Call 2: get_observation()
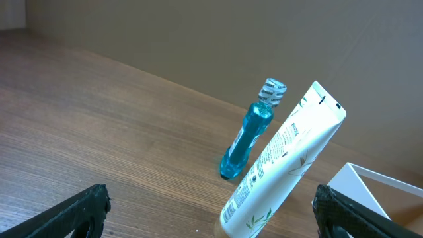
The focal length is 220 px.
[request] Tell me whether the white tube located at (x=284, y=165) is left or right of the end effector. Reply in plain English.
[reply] To reach the white tube located at (x=284, y=165), the hand has to go right.
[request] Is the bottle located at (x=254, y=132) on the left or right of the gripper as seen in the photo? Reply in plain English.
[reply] In this image, the bottle located at (x=254, y=132) sits on the gripper's right.
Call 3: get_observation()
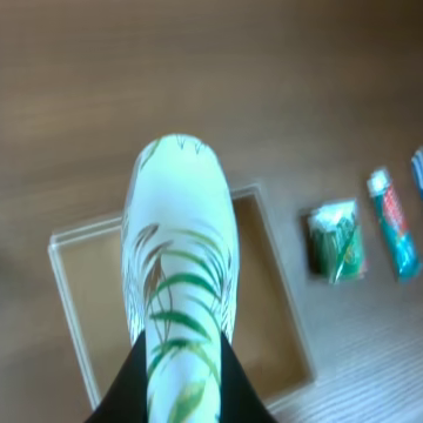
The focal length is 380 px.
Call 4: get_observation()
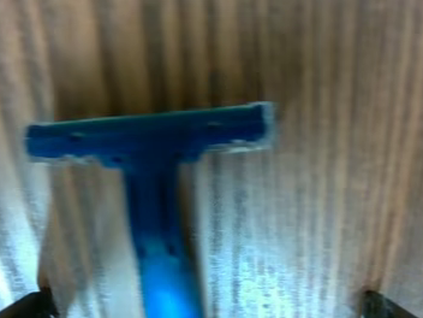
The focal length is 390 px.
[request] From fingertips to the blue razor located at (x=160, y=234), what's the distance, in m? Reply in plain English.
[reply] From the fingertips, the distance to the blue razor located at (x=160, y=234) comes to 0.039m.
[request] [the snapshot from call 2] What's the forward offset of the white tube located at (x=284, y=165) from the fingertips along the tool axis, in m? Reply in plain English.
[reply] Along the tool axis, the white tube located at (x=284, y=165) sits beyond the tool tip by 0.078m.
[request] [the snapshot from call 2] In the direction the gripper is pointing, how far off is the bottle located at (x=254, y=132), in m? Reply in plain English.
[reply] Depth-wise, along the approach, the bottle located at (x=254, y=132) lies in front of the fingers by 0.205m.
